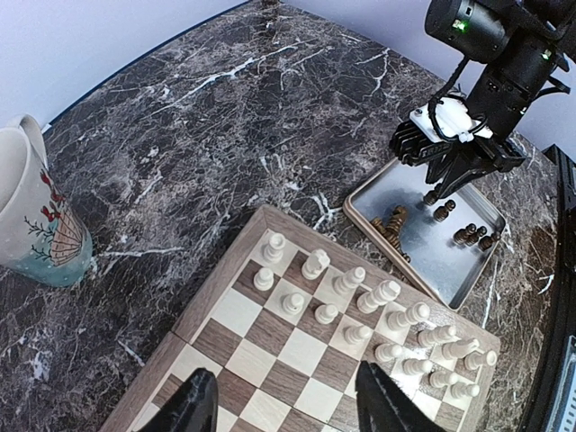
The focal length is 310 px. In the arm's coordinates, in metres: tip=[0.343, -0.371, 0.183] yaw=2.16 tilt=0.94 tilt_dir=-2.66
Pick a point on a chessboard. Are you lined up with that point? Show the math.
Chessboard: at (284, 368)
Going straight down, the gripper lands at: (261, 378)
Gap right in the picture: about 0.019 m
Gap up in the picture: about 0.008 m
Picture right, in the arm's axes = (cos(yaw), sin(yaw)) = (cos(2.16), sin(2.16)) = (-0.556, 0.831)
Picture up, in the arm's axes = (-sin(yaw), cos(yaw)) = (-0.831, -0.556)
Move = gap right * picture right + gap up * picture up = 0.019 * (-0.556, 0.831) + 0.008 * (-0.831, -0.556) = (-0.017, 0.011) m
Target = tip + move = (0.343, -0.371) + (-0.017, 0.011) = (0.326, -0.360) m
Distance to move = sqrt((-0.017)^2 + 0.011^2) = 0.02025 m
Lined up (within 0.02 m)? 0.02025 >= 0.02, so no
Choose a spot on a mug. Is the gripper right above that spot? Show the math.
Mug: at (45, 242)
Going straight down, the gripper lands at: (261, 378)
Gap right in the picture: about -0.168 m
Gap up in the picture: about 0.076 m
Picture right, in the arm's axes = (cos(yaw), sin(yaw)) = (cos(2.16), sin(2.16)) = (-0.556, 0.831)
Picture up, in the arm's axes = (-sin(yaw), cos(yaw)) = (-0.831, -0.556)
Move = gap right * picture right + gap up * picture up = -0.168 * (-0.556, 0.831) + 0.076 * (-0.831, -0.556) = (0.030, -0.182) m
Target = tip + move = (0.343, -0.371) + (0.030, -0.182) = (0.373, -0.553) m
Distance to move = sqrt(0.030^2 + (-0.182)^2) = 0.184 m
Lined up (within 0.02 m)? 0.184 >= 0.02, so no
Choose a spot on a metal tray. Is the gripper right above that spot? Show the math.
Metal tray: at (445, 269)
Going straight down, the gripper lands at: (261, 378)
Gap right in the picture: about 0.201 m
Gap up in the picture: about 0.099 m
Picture right, in the arm's axes = (cos(yaw), sin(yaw)) = (cos(2.16), sin(2.16)) = (-0.556, 0.831)
Picture up, in the arm's axes = (-sin(yaw), cos(yaw)) = (-0.831, -0.556)
Move = gap right * picture right + gap up * picture up = 0.201 * (-0.556, 0.831) + 0.099 * (-0.831, -0.556) = (-0.194, 0.112) m
Target = tip + move = (0.343, -0.371) + (-0.194, 0.112) = (0.149, -0.259) m
Distance to move = sqrt((-0.194)^2 + 0.112^2) = 0.224 m
Lined up (within 0.02 m)? 0.224 >= 0.02, so no
